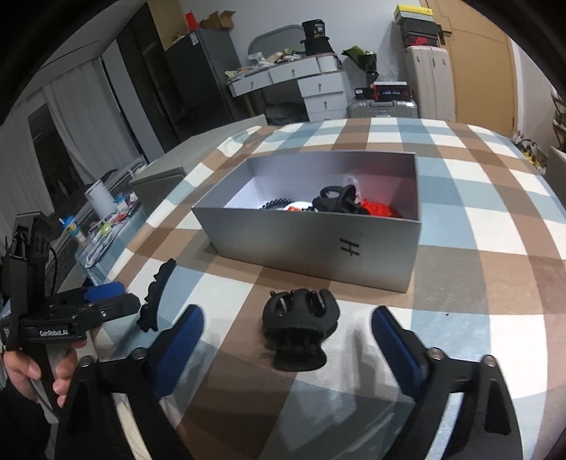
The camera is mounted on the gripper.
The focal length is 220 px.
Point (313, 408) nearer to the lens than point (221, 351)? (yes/no)
yes
Compare the depth of the grey open box at (318, 244) and point (165, 370). Which is farther?
the grey open box at (318, 244)
what is distance of point (230, 306) to the camera
approximately 173 millimetres
Tell me: point (116, 144) or point (284, 371), which is nearer the camera?
point (284, 371)
Measure the straight-line distance from point (284, 371) to the grey open box at (318, 244).
approximately 86 millimetres
depth from camera for point (388, 268)
approximately 128 millimetres
Estimate the real-world distance between point (116, 144) and point (230, 306).
approximately 3541 millimetres
